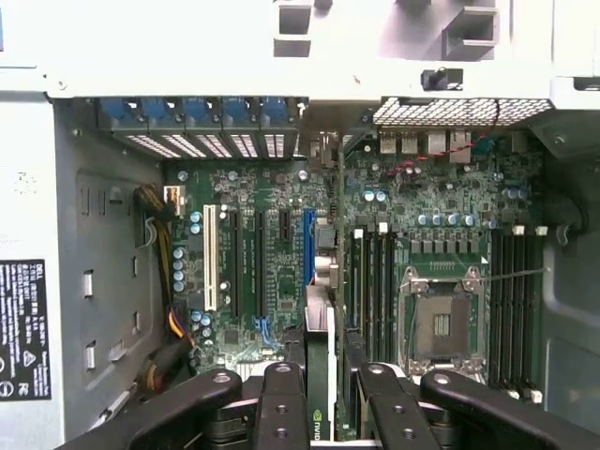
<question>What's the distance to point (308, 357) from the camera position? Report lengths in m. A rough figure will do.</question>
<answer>0.13</answer>
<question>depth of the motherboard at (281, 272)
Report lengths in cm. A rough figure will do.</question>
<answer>31</answer>
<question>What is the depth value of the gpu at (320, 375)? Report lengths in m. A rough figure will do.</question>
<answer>0.13</answer>
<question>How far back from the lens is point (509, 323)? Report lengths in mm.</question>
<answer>322</answer>
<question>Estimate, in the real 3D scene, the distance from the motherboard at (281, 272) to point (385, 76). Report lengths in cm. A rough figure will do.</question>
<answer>19</answer>
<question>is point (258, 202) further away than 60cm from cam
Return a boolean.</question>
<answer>false</answer>
